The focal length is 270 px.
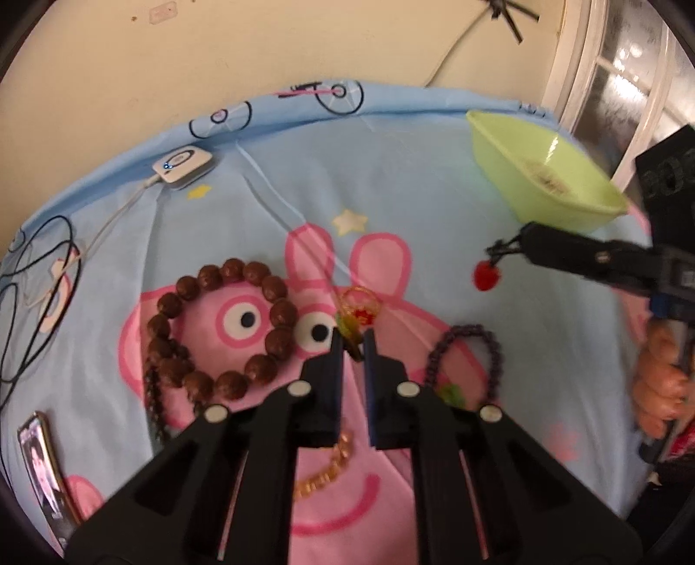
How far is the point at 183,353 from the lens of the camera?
0.13 metres

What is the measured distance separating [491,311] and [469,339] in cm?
2.7

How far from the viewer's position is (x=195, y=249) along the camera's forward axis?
18.0cm

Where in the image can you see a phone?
(41, 470)

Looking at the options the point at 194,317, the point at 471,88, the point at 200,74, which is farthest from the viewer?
the point at 471,88

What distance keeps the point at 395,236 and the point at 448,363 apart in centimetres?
9.6

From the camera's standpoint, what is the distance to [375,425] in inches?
2.73

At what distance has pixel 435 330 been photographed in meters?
0.15

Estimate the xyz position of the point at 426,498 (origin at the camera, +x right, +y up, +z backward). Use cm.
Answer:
(1.6, -4.7, -4.0)

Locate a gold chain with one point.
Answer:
(325, 474)

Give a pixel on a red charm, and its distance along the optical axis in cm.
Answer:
(487,276), 12.7 cm

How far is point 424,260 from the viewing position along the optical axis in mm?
177

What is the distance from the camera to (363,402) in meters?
0.12

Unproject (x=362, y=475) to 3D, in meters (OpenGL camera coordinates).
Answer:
(0.006, -0.096, -0.102)

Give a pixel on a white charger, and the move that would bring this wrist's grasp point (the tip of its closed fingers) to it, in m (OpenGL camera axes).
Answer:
(182, 167), offset (-0.183, 0.153, -0.104)

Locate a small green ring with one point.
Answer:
(348, 330)

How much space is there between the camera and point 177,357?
122mm

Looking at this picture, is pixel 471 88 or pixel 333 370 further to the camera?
pixel 471 88

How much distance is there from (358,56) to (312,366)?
0.39 m

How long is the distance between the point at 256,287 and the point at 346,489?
0.13m

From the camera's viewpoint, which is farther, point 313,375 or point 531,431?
point 531,431

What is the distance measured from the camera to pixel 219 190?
8.75 inches

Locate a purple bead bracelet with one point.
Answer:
(469, 352)
